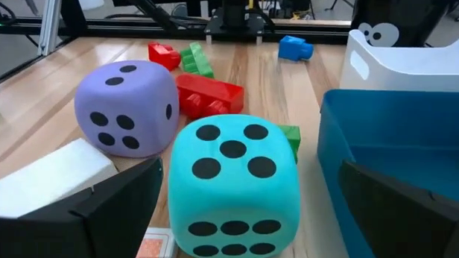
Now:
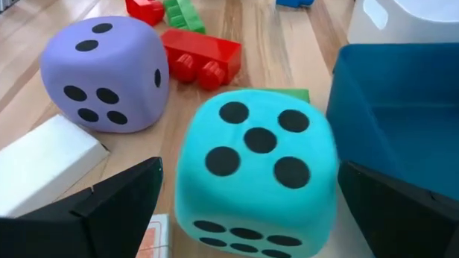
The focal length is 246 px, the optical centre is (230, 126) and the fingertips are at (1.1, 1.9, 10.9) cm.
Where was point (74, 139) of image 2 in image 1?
[90, 159]
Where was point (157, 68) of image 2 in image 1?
[169, 103]
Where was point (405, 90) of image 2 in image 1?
[388, 132]
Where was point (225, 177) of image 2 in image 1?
[209, 179]
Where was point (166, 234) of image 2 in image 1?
[171, 247]
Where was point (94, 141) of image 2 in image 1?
[108, 161]
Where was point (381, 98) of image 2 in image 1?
[364, 137]
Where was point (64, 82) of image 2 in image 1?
[92, 109]
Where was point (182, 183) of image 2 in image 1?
[173, 193]
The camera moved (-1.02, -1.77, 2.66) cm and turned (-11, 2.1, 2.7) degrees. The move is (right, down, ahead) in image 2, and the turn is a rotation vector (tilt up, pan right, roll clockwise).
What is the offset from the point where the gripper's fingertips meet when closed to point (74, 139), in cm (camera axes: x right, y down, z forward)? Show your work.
Match in image 1: (90, 159)
Lens distortion: small
With the camera's turn undone = (90, 159) rotated by (11, -2.1, -2.7) degrees = (80, 119)
Disparity in y = 119 - 139 = -20 px
Pixels from centre = 119 - 126 = -7 px
Depth = (focal length * move down - pixels from centre * move ahead) / disparity = (246 * (-1.77) - (-7) * 2.66) / (-20) = (-435.42 - (-18.62)) / (-20) = -416.8 / (-20) = 20.8 cm
Right of the camera ~ -13.4 cm
Down from the camera ~ 1.1 cm
Offset = (right, down, depth) - fingertips = (-13.4, 1.1, 20.8) - (1.1, 1.9, 10.9) = (-14.5, -0.8, 9.9) cm
Between the fingers? no
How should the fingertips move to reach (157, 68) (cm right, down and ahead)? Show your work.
Match in image 1: (169, 103)
Lens distortion: small
With the camera's turn undone = (169, 103) rotated by (11, -2.1, -2.7) degrees = (155, 57)
Disparity in y = 57 - 68 = -11 px
Pixels from centre = 57 - 126 = -69 px
Depth = (focal length * move down - pixels from centre * move ahead) / disparity = (246 * (-1.77) - (-69) * 2.66) / (-11) = (-435.42 - (-183.54)) / (-11) = -251.88 / (-11) = 22.9 cm
Right of the camera = (x - centre x) * depth / focal length = (157 - 230) * 22.9 / 246 = -6.8 cm
Down from the camera = (y - centre y) * depth / focal length = (68 - 126) * 22.9 / 246 = -5.4 cm
Offset = (right, down, depth) - fingertips = (-6.8, -5.4, 22.9) - (1.1, 1.9, 10.9) = (-7.9, -7.3, 12.0) cm
Between the fingers? no
